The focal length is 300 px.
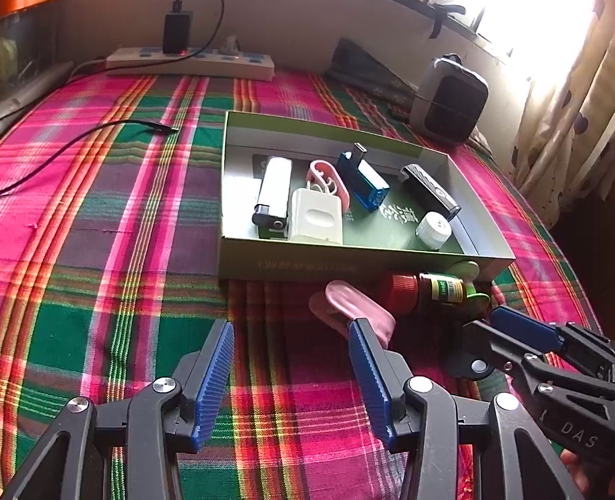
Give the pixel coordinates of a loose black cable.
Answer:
[44,160]

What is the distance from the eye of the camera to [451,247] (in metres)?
0.254

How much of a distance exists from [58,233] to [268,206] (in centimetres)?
14.6

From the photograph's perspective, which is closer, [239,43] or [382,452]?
[382,452]

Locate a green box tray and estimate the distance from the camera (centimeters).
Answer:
(359,264), 17.5 centimeters

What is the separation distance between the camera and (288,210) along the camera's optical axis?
21.3 cm

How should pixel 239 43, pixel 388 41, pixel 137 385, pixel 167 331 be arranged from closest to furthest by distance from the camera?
pixel 137 385, pixel 167 331, pixel 239 43, pixel 388 41

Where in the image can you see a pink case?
[351,313]

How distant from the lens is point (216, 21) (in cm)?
39.1

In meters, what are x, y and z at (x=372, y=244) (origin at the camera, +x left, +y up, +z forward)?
(-0.048, 0.004, 0.222)

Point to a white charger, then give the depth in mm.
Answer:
(315, 221), 185 mm

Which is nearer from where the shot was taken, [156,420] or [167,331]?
[156,420]

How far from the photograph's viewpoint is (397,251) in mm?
172

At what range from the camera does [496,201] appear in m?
0.370

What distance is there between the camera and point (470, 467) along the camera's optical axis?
12.8cm

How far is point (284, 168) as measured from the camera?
23.6 cm

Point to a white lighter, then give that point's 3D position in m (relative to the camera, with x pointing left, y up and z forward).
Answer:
[273, 194], at (0.024, 0.039, 0.210)

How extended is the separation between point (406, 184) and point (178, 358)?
24.7 centimetres

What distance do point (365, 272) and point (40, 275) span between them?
202 millimetres

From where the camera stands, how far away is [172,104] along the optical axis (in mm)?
286

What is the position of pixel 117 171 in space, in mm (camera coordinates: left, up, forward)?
(148, 62, 198)

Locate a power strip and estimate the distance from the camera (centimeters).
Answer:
(192,62), 34.6 centimeters

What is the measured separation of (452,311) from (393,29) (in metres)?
0.533
